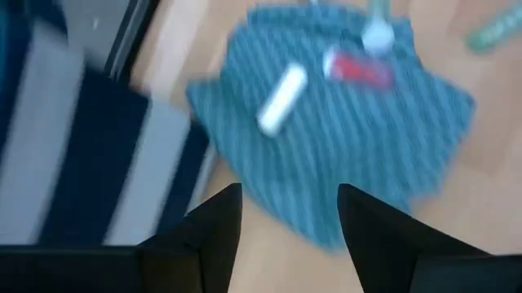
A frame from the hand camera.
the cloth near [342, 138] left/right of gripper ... right
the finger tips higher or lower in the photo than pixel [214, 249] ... higher
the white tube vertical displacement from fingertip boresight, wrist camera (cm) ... up by 0.5
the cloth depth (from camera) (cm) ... 29.3
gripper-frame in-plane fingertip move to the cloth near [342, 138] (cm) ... right by 7.8 / down by 3.4
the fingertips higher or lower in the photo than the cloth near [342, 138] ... lower
